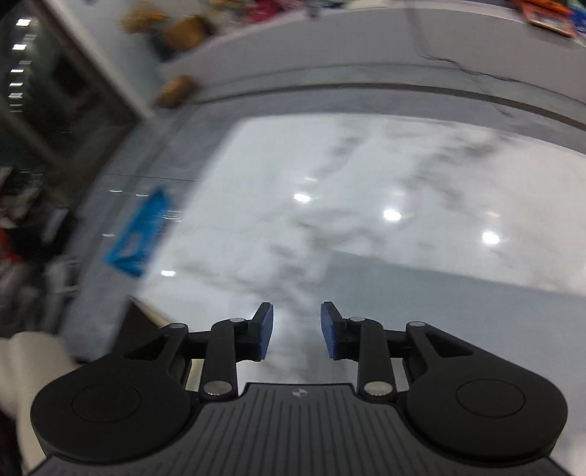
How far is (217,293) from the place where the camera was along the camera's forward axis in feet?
0.884

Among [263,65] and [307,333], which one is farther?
[263,65]

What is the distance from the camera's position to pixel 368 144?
0.969ft

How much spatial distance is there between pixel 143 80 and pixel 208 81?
0.711 m

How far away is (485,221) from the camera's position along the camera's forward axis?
20.5 cm

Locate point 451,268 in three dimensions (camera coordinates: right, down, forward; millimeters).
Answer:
(126, 21, 200)

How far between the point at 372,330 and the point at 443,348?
0.027 metres

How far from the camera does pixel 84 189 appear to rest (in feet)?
5.693

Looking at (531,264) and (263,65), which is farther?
(263,65)

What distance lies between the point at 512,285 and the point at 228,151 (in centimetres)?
39.2

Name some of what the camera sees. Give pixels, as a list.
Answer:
- cream sleeve [26, 370]

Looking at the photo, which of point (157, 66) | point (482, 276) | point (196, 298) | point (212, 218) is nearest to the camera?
point (482, 276)

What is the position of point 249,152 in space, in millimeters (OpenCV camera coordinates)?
(-67, -127, 363)

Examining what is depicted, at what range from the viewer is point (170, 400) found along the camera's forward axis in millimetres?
51

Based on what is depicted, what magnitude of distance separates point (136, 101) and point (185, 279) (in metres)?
2.302

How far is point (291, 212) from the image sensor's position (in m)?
0.285

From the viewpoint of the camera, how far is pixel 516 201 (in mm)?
200

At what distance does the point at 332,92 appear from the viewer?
3.600ft
